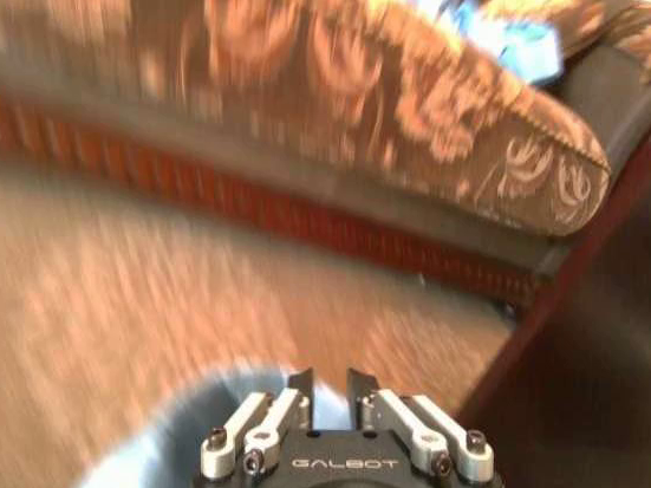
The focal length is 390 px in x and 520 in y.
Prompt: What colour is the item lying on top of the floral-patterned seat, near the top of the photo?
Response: Light blue

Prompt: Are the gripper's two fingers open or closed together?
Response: Open, with a gap

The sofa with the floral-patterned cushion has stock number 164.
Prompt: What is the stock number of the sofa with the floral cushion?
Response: 164

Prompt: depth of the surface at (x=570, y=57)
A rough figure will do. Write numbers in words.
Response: one hundred five centimetres

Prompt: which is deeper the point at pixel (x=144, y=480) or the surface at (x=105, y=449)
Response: the surface at (x=105, y=449)

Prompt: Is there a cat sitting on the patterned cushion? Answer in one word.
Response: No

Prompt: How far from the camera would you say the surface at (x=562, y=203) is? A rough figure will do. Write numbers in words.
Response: ninety centimetres

